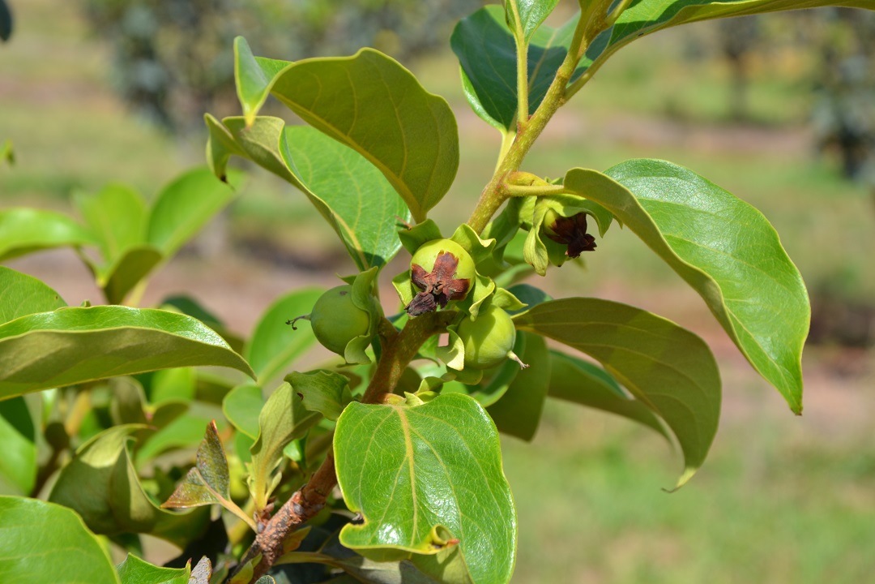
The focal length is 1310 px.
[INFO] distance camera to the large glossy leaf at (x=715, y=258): 0.395 m
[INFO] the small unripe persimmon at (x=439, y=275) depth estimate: 0.391 m
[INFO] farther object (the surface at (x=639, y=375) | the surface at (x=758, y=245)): the surface at (x=639, y=375)
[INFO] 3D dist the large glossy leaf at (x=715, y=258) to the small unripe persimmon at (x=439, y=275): 0.084 m
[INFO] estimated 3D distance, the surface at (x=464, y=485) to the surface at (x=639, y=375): 0.110 m
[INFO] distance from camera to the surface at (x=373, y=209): 0.477 m
